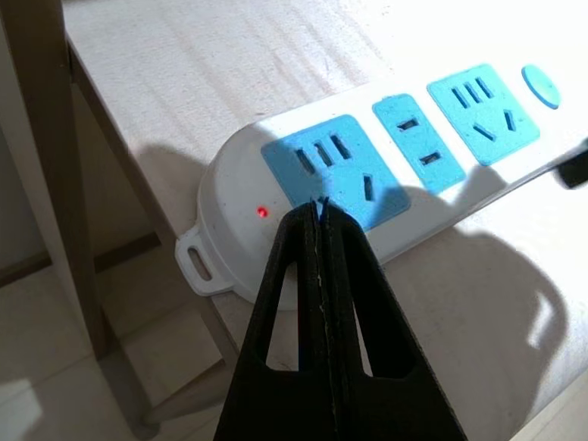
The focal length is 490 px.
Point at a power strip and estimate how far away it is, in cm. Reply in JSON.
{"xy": [413, 148], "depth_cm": 17.5}
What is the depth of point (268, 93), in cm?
21.0
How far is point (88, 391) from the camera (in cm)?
82.6
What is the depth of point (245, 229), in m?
0.137
